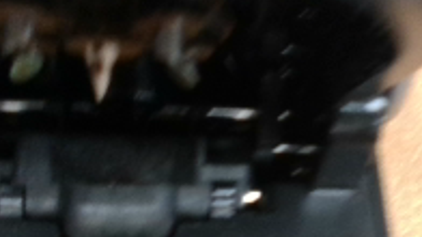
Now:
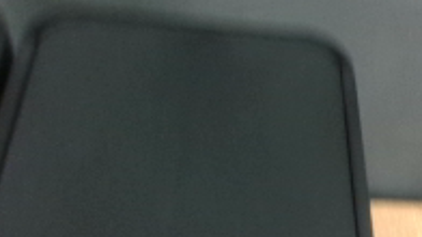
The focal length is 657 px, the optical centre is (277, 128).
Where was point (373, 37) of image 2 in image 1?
out of view
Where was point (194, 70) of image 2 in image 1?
out of view
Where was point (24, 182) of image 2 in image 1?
out of view
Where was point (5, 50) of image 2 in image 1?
out of view
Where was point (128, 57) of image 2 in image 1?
out of view
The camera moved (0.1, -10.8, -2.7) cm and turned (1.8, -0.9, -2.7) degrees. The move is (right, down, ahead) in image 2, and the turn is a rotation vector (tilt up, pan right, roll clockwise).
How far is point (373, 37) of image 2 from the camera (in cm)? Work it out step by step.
Same point in image 1: out of view, so can't triangulate
Depth ~ 46.6 cm
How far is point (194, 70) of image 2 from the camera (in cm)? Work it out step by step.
Same point in image 1: out of view, so can't triangulate
Depth ~ 23.4 cm
